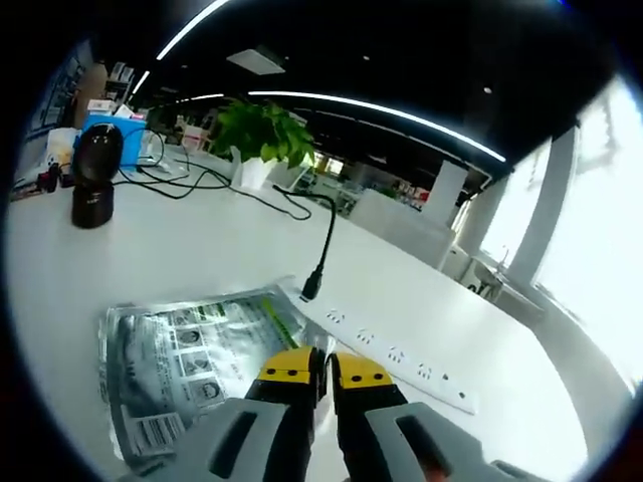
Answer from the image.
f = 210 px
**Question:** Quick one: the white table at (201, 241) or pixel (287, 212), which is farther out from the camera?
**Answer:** Pixel (287, 212)

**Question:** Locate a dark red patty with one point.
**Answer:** This image doesn't seem to have a dark red patty in it.

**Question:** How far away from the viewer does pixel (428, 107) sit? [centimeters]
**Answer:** 258.4 centimetres

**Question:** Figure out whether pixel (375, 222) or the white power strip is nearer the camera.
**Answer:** The white power strip

